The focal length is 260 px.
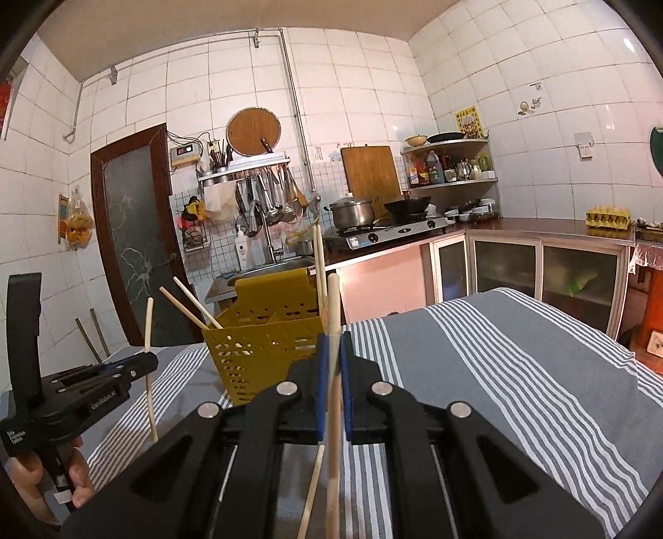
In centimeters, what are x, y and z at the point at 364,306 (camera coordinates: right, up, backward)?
(17.2, -17.8, -133.4)

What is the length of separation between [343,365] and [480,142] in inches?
84.52

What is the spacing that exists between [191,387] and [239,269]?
1282 millimetres

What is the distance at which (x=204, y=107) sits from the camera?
4.321 ft

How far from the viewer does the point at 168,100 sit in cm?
120.5

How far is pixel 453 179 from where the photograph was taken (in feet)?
5.625

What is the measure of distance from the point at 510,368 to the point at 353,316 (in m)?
1.072

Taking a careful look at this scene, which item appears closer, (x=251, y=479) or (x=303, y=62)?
(x=251, y=479)

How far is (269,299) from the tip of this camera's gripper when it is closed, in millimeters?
223

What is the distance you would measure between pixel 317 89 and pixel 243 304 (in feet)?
6.172

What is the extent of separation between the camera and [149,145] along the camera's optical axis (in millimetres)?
1234

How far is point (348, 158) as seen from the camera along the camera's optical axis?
1.717 metres

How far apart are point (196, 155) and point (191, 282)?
82.1 cm

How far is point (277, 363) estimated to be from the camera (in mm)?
271

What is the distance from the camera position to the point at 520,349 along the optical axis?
0.893ft

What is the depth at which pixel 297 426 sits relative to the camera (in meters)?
0.067

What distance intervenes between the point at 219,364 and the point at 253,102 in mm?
1784

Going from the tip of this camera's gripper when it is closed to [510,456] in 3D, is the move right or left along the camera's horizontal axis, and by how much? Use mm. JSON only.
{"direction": "right", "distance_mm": 47}

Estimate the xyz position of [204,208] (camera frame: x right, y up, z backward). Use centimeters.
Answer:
(-74.1, 37.0, -131.1)

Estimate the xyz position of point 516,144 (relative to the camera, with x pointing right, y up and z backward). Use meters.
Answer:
(1.346, 0.935, -1.320)

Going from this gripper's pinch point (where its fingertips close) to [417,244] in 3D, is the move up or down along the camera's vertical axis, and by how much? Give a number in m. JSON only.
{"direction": "up", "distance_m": 0.191}

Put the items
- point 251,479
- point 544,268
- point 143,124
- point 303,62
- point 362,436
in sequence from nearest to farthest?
point 251,479 → point 362,436 → point 544,268 → point 143,124 → point 303,62

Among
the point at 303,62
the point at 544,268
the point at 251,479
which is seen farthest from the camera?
the point at 303,62

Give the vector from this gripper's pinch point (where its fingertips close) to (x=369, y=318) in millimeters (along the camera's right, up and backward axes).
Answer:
(199, -211, -1227)

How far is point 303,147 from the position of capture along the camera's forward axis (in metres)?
1.597

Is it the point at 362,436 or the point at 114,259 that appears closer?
the point at 362,436

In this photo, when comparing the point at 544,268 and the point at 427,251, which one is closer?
the point at 544,268
